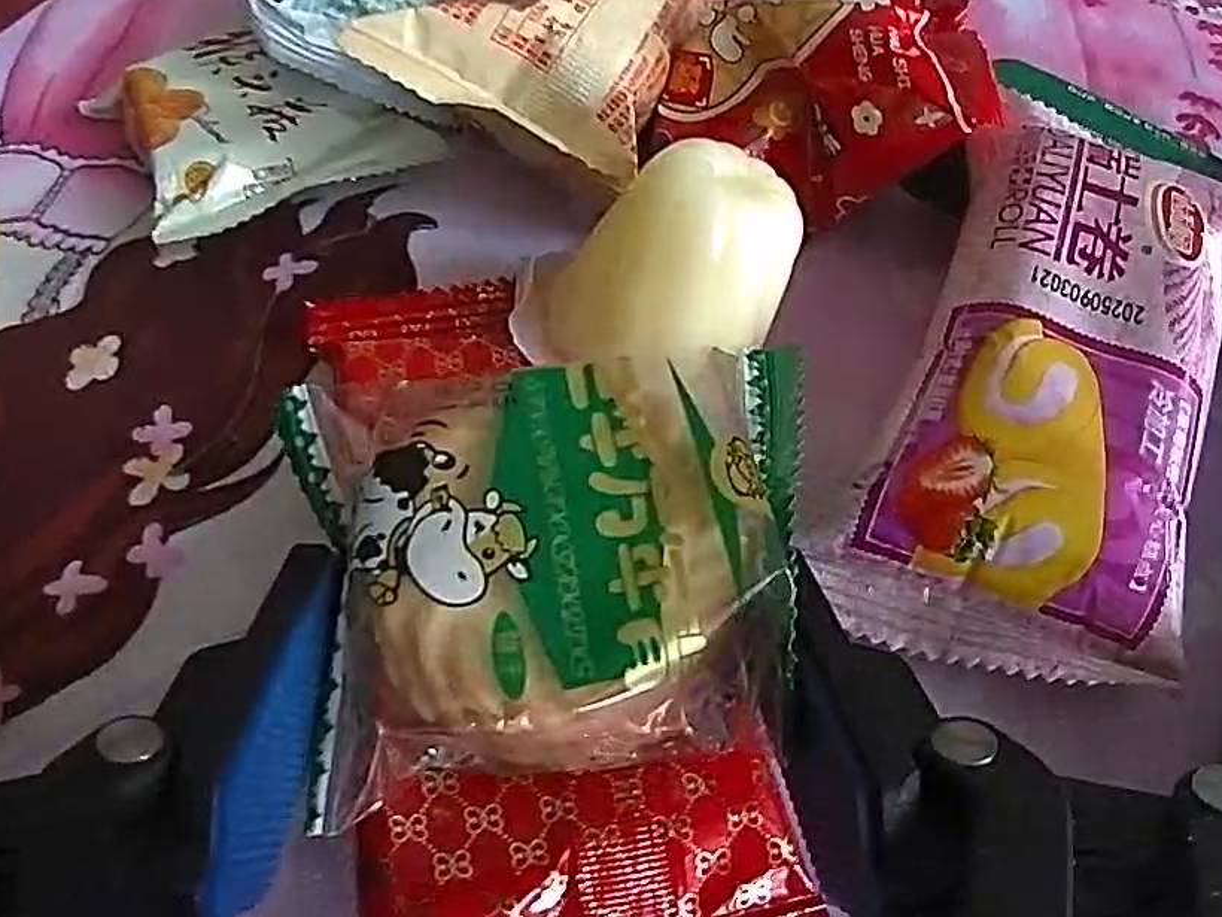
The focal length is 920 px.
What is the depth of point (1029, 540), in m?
0.107
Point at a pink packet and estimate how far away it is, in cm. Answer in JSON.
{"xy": [1011, 533], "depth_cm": 10.8}
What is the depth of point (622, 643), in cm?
9.6
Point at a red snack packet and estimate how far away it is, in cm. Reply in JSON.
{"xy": [854, 81], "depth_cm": 15.0}
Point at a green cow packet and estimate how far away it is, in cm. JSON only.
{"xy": [564, 546], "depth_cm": 10.3}
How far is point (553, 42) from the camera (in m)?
0.163
